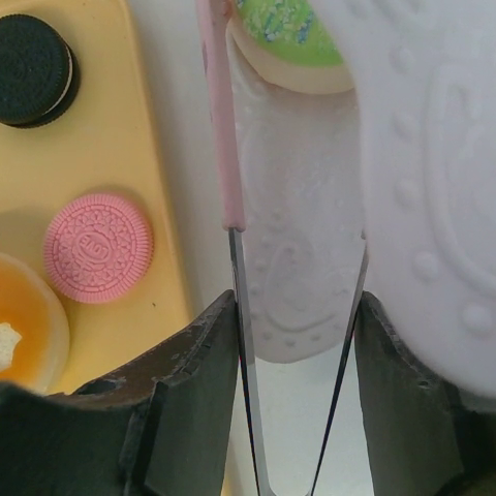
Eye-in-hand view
> If a laser pointer held at the pink round at x=97, y=240 put its dot on the black round at x=18, y=61, in which direction across the image was it shining, left or right?
left
> Assuming grippers parked at each side edge of the image and the closer one picks things up, will the left gripper pick up the pink round at x=97, y=240?
yes
